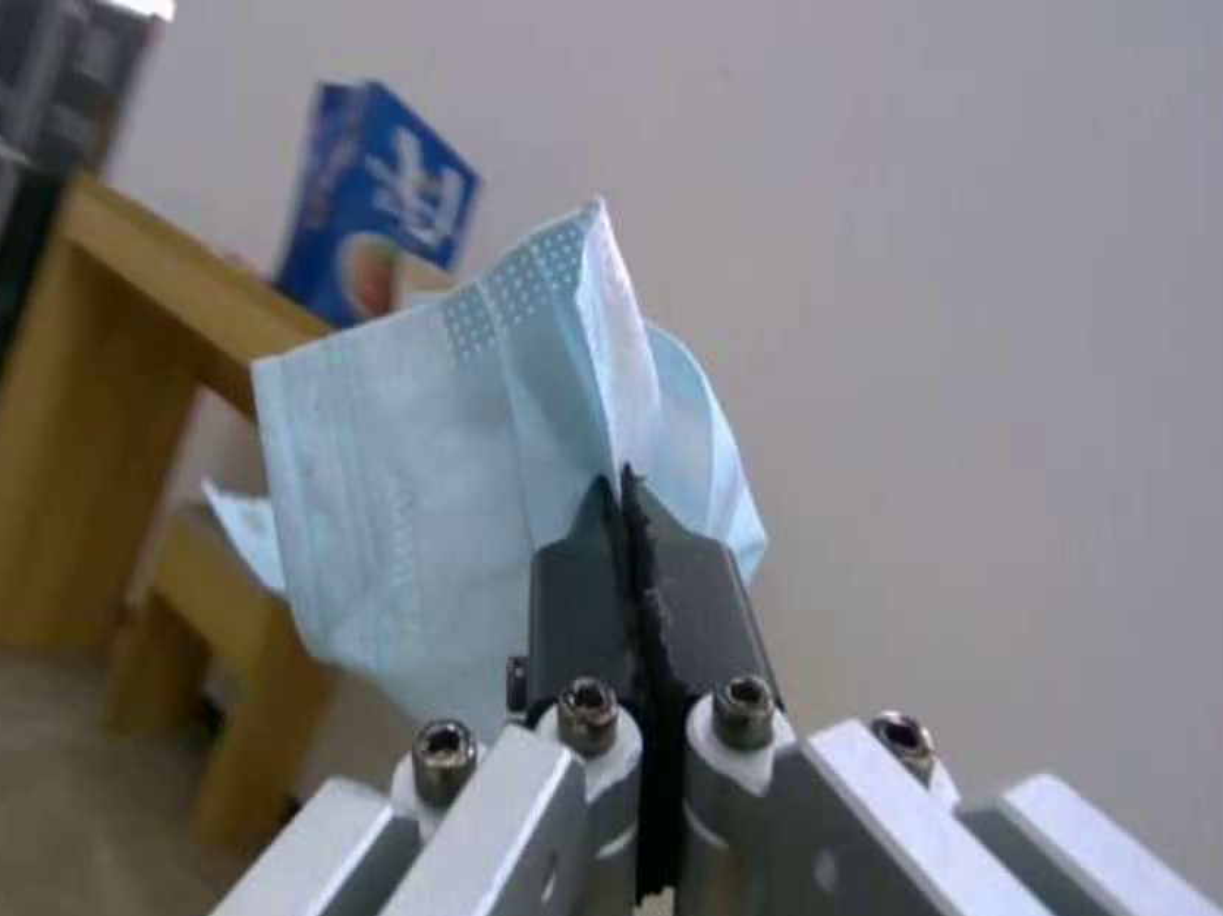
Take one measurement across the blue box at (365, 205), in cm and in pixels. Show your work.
Actual size ≈ 27.4 cm
Opposite edges: (299, 190), (467, 228)
Apparent size = √((467 - 299)² + (228 - 190)²) = 172 px
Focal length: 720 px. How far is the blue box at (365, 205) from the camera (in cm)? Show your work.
Distance from the camera = focal length · actual size / apparent size = 720 · 27.4 / 172 = 114.7 cm
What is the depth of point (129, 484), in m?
1.585
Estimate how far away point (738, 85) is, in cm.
118.2
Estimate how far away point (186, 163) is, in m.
1.820
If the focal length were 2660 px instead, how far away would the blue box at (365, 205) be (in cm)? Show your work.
Distance from the camera = focal length · actual size / apparent size = 2660 · 27.4 / 172 = 423.7 cm
